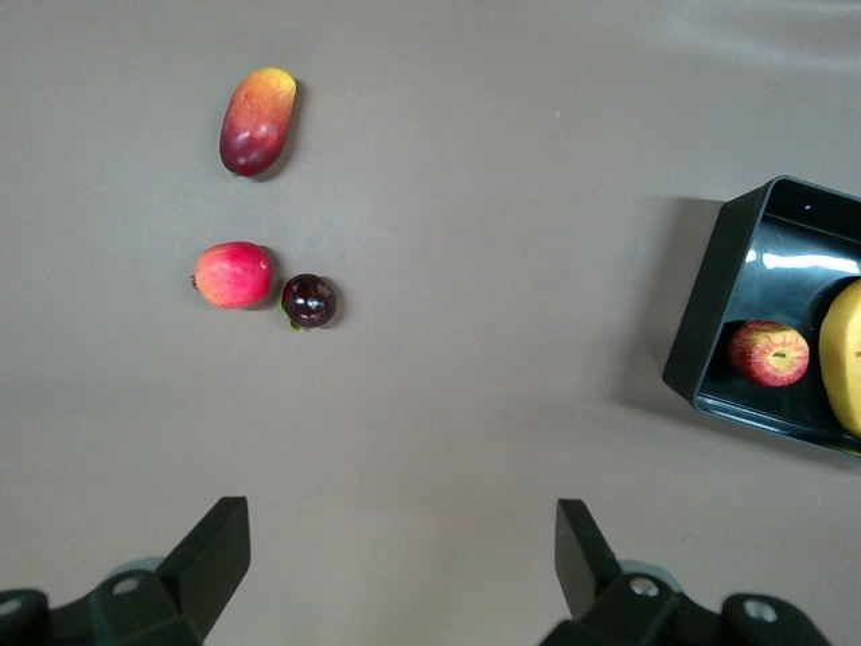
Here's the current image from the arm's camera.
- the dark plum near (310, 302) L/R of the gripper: Left
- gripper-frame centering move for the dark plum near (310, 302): Left by 12.6 cm; up by 5.6 cm
